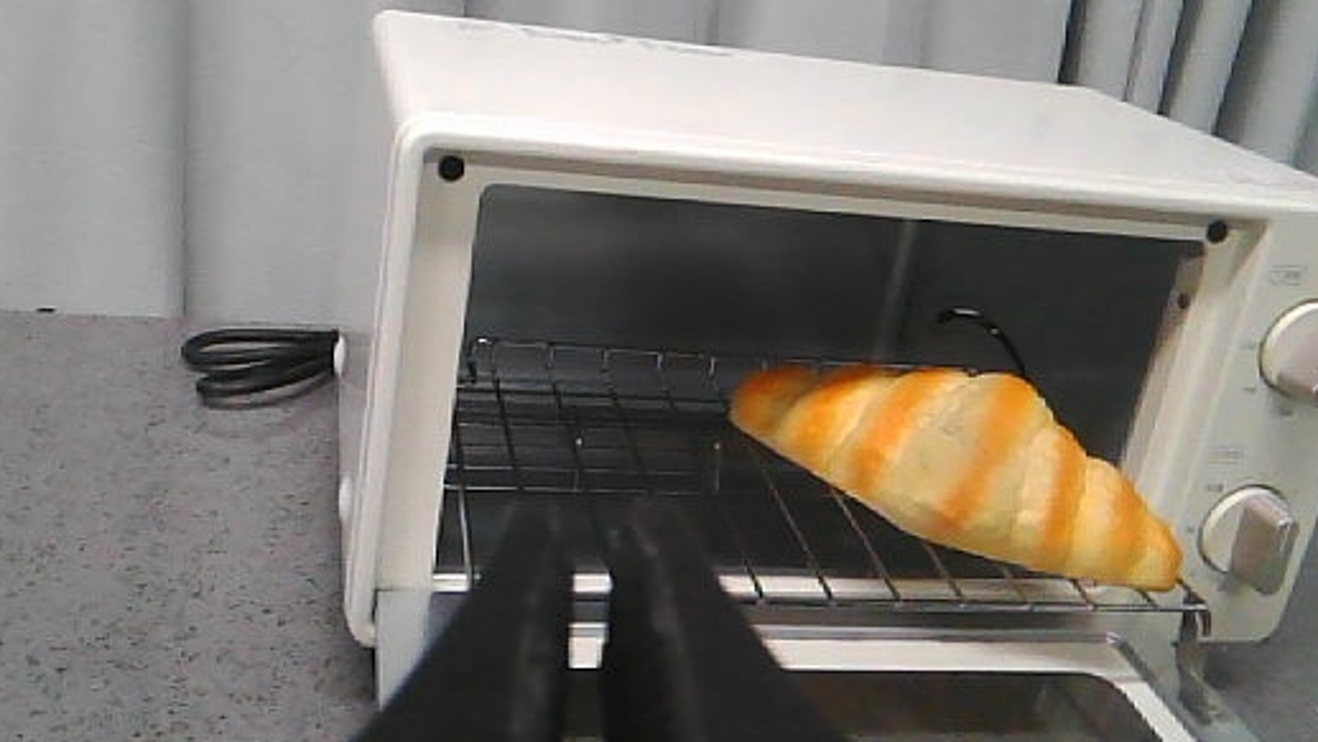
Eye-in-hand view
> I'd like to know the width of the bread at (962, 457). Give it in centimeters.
around 6.0 centimeters
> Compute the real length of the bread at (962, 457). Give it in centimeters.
around 14.5 centimeters
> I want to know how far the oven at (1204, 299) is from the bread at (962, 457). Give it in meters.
around 0.110 meters
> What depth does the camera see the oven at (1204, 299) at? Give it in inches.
around 17.5 inches
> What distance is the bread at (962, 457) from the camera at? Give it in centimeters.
around 41.7 centimeters
